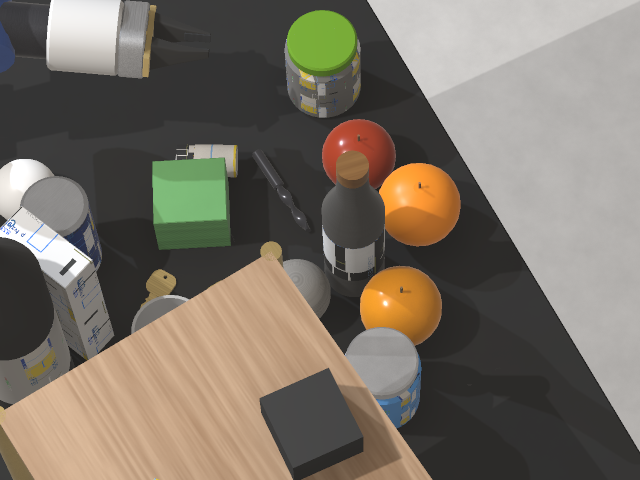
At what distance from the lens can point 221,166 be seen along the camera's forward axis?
2.141 m

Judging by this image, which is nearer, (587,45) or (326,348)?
(326,348)

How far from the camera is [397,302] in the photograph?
2064 millimetres

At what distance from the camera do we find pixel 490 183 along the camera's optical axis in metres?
3.162

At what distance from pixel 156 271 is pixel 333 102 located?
0.250 m

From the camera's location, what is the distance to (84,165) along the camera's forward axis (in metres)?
2.215

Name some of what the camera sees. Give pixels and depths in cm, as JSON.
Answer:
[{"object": "block", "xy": [311, 424], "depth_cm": 172.6}, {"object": "jar", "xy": [388, 370], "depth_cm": 200.8}]

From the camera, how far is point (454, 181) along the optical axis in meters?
2.198

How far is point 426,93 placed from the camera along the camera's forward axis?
322.8 centimetres

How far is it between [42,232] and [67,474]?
1.012 ft

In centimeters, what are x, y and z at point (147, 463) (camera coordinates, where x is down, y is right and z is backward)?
(18.1, -14.0, -175.3)

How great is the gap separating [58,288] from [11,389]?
0.119 m

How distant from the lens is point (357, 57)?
2168mm

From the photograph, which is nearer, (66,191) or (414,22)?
(66,191)

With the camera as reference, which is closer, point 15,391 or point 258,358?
point 258,358

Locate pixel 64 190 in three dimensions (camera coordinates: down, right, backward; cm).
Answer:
(-4.7, -24.5, -206.7)

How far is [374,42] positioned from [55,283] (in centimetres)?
49.0

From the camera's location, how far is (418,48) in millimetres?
3260
